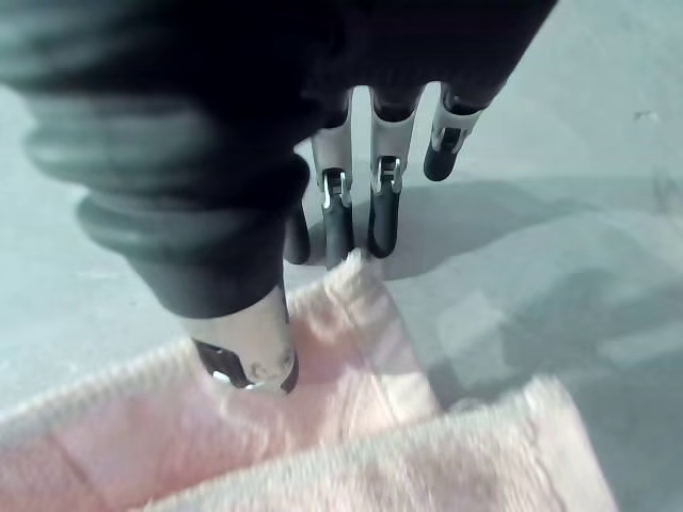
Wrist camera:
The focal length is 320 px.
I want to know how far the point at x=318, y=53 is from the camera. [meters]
Around 0.051 meters.
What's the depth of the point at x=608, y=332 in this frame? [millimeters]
Around 158 millimeters.
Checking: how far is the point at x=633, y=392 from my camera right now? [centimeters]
Around 15.3 centimeters.
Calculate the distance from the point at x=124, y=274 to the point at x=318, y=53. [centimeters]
Around 9.0 centimeters.
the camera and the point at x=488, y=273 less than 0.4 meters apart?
Yes.
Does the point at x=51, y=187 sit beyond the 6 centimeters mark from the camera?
Yes.
